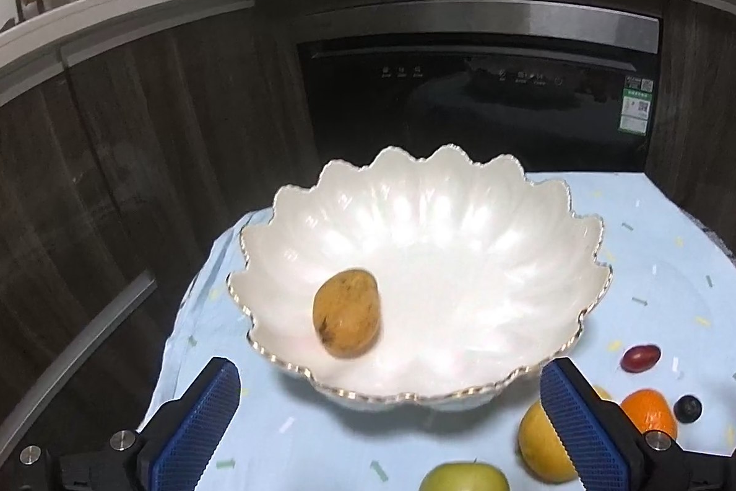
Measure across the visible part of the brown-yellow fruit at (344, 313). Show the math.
Real span ~ 4.6 cm
Opposite edges: (312, 314), (379, 312)
Apparent span = sqrt((379 - 312)**2 + (314 - 312)**2) = 67 px
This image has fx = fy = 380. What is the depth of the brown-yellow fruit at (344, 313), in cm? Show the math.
Distance = focal length * real span / apparent span = 380 * 4.6 / 67 = 26.1 cm
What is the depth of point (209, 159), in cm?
53.8
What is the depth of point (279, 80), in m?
0.63
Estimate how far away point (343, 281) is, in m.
0.28
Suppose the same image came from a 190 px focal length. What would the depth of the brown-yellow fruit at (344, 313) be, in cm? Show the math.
Distance = focal length * real span / apparent span = 190 * 4.6 / 67 = 13.0 cm
